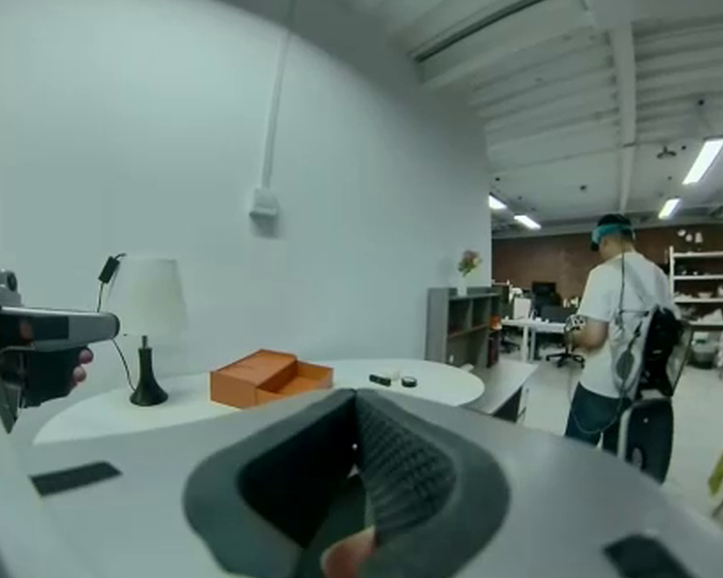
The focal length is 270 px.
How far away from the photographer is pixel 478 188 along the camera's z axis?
1981 millimetres

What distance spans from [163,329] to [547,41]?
2389 mm

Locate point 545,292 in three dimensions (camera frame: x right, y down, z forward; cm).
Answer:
(347.5, 14.4, 450.7)

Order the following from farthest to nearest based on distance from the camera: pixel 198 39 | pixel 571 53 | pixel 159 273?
pixel 571 53 → pixel 198 39 → pixel 159 273

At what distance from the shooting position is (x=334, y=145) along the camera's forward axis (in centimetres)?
105.6

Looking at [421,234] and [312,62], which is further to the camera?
[421,234]

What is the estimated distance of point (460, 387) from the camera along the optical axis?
813 mm

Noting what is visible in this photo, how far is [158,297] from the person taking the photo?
51.1 centimetres

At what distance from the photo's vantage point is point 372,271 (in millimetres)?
1255

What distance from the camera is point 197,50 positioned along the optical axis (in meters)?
0.625

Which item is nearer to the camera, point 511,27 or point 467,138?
point 511,27

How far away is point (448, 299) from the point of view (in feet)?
4.831

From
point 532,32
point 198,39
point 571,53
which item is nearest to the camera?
point 198,39

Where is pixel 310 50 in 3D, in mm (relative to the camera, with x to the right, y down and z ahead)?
(-235, -1071, 912)

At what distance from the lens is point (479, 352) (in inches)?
75.91

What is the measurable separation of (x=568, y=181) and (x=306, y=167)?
13.021ft

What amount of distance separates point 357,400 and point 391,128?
4.910ft

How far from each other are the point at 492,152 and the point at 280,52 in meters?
2.732

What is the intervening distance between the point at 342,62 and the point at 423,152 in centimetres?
71.0

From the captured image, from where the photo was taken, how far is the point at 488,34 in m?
1.061

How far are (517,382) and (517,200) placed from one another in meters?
3.746

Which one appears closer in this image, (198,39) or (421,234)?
(198,39)

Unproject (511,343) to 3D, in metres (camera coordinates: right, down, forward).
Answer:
(3.033, 1.169, 5.031)
